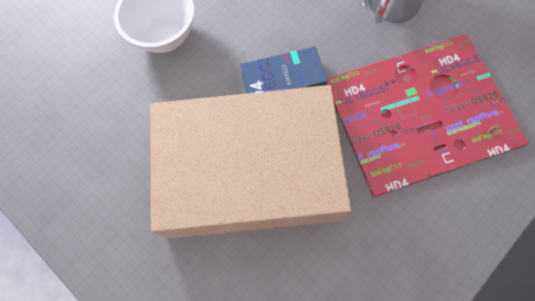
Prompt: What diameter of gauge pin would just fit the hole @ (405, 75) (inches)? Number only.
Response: 1.1

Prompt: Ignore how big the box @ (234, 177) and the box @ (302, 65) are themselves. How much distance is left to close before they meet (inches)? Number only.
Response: 0.2

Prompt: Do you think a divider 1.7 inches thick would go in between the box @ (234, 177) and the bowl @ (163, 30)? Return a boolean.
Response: true

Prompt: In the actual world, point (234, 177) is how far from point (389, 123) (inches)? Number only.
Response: 8.1

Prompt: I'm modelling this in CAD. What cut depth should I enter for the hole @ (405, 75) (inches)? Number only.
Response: 0.2

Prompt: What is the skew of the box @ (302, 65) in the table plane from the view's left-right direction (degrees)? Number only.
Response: 14

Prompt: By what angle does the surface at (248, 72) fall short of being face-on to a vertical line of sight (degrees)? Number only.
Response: 1

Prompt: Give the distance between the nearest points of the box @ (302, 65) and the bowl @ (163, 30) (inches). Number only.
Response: 3.0

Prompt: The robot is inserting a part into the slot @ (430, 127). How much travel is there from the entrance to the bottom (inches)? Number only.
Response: 0.2

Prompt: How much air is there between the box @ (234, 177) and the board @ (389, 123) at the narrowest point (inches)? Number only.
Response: 0.4

